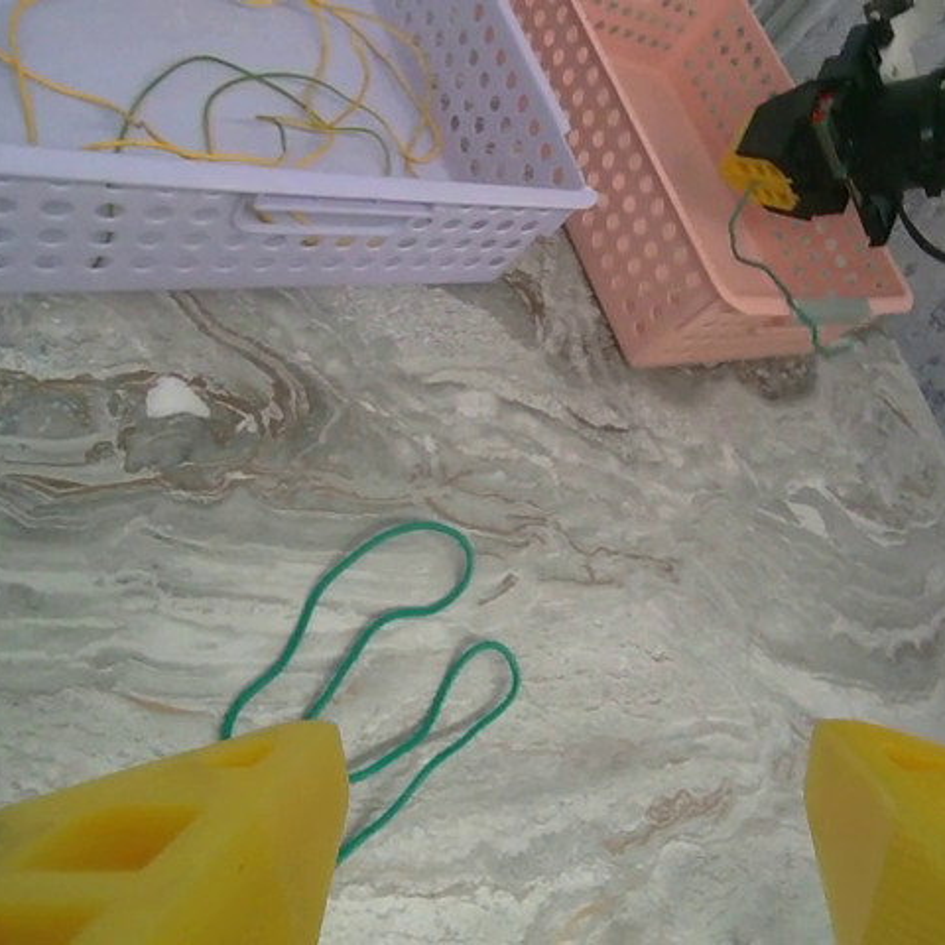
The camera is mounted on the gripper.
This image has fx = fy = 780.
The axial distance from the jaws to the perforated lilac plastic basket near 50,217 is 6.8 inches.
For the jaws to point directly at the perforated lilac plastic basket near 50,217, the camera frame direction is up.
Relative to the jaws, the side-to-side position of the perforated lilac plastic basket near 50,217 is 6.3 inches left.
